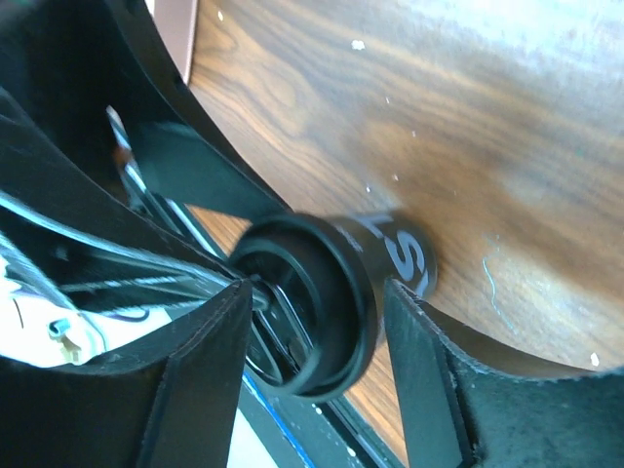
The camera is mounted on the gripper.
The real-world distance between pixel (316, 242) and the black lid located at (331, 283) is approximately 2.0 centimeters.
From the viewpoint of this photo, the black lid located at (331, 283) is 15.4 centimeters away.
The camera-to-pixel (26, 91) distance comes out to 11.3 centimeters.
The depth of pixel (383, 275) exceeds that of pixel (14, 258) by 5.2 centimeters.
